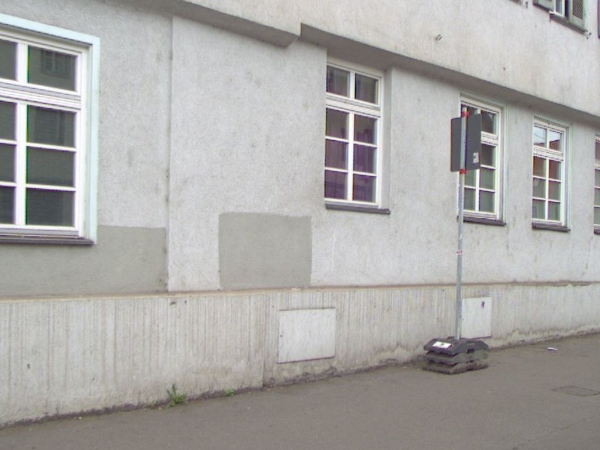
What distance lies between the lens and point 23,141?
5.27 meters

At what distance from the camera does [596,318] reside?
450 inches

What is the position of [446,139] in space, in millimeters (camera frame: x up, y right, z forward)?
(1076, 1906, 8845)

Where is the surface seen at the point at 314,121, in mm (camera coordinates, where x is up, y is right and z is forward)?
(1073, 148, 7266)

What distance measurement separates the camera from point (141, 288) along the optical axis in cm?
580

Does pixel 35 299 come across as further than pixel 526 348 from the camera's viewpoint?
No

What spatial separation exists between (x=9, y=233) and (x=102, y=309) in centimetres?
93

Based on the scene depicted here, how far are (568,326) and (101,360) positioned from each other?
8063 mm

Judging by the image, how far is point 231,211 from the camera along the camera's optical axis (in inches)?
254

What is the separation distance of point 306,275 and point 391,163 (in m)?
1.92

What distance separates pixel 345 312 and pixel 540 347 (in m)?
3.73

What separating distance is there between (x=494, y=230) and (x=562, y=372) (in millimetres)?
2453

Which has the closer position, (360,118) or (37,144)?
(37,144)

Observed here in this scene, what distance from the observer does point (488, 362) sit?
8051 mm

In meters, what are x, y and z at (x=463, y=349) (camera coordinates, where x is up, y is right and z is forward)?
(-1.38, 1.87, 7.64)

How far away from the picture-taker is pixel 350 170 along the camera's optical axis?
7828mm

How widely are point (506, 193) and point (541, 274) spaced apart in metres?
1.49

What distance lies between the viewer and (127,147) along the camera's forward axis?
19.0 ft

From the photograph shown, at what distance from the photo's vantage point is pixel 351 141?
25.7ft

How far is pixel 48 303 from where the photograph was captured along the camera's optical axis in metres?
5.08

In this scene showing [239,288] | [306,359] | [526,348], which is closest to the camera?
[239,288]

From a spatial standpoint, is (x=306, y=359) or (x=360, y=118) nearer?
(x=306, y=359)

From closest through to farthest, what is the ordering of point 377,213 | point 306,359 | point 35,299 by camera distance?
point 35,299 → point 306,359 → point 377,213
